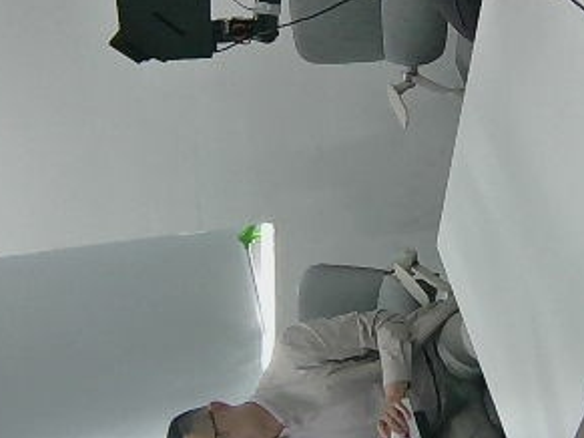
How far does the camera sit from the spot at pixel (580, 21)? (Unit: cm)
109.2 cm
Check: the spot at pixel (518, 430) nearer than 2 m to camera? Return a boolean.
true
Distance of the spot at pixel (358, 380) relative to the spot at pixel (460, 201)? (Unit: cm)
108.2 cm
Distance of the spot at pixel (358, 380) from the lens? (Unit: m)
2.616 m
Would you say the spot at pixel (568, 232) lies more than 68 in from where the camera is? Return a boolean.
false
